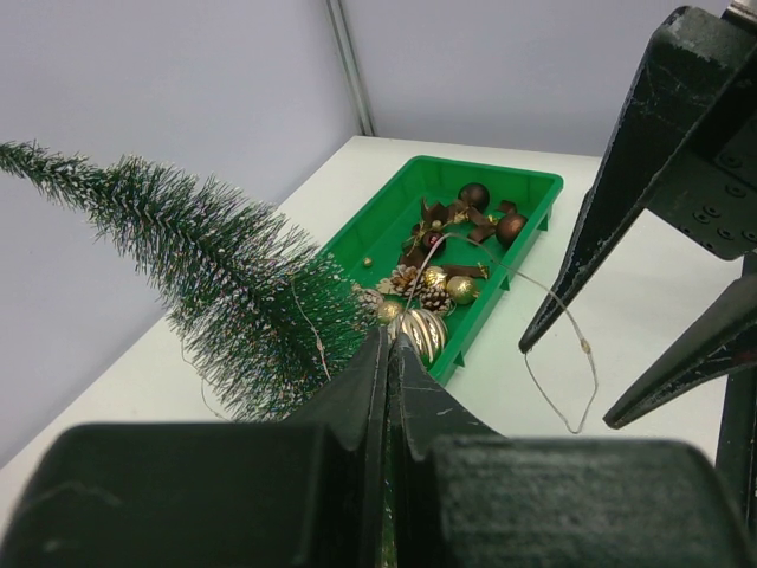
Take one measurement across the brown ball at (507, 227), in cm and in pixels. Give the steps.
Actual size ≈ 4.5 cm
Endpoints: (499, 241), (518, 213)
Size in the image = √((518 - 499)² + (241 - 213)²) = 34 px
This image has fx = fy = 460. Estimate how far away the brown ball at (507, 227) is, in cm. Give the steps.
Distance = focal length · actual size / size in the image = 460 · 4.5 / 34 = 60.9 cm
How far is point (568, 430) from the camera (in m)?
0.444
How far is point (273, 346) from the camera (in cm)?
24.6
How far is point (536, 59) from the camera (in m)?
0.746
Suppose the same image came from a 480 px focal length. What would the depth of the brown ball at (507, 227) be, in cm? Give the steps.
Distance = focal length · actual size / size in the image = 480 · 4.5 / 34 = 63.5 cm
